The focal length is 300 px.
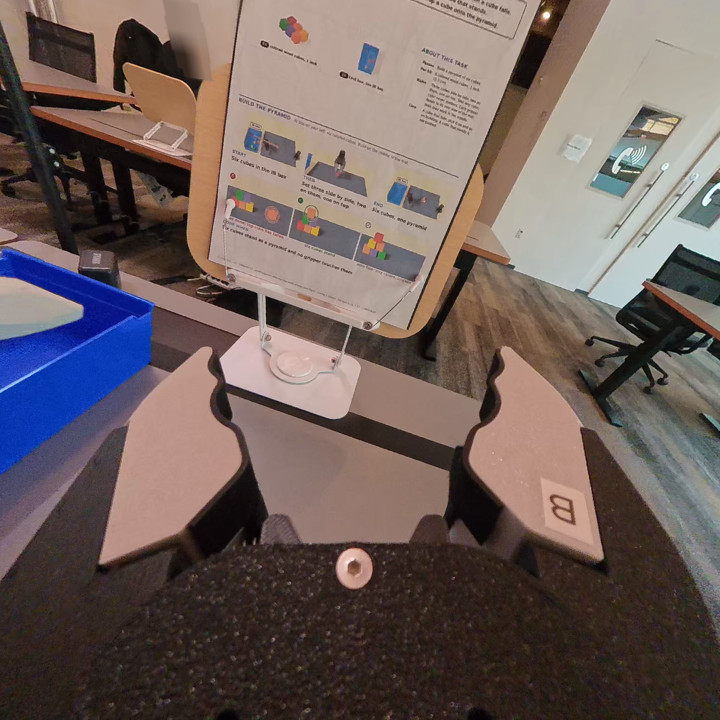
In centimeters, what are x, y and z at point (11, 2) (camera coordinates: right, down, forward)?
(-405.0, -415.4, 351.3)

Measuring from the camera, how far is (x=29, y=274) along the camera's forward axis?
1.350 ft

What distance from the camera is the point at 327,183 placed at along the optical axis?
356 mm

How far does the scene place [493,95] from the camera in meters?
0.315

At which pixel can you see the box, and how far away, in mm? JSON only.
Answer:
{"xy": [77, 350], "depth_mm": 316}

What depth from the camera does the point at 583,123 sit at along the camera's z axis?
334.6 cm

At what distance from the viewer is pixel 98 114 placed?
167.5 centimetres

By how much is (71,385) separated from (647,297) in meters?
3.440

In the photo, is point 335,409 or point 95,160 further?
point 95,160

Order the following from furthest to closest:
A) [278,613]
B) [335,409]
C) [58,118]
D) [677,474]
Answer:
[677,474] > [58,118] > [335,409] > [278,613]

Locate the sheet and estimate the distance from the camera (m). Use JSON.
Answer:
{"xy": [350, 156], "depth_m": 0.344}

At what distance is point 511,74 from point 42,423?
60.5cm

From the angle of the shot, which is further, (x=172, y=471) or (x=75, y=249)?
(x=75, y=249)

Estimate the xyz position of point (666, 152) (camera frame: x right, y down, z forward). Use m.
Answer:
(3.387, -2.287, 3.334)

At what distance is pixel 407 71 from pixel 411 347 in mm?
1768

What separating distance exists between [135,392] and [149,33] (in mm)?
4996

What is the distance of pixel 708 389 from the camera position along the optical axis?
2.914 m

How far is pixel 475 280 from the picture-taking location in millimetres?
3534

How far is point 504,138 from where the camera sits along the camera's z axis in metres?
4.680
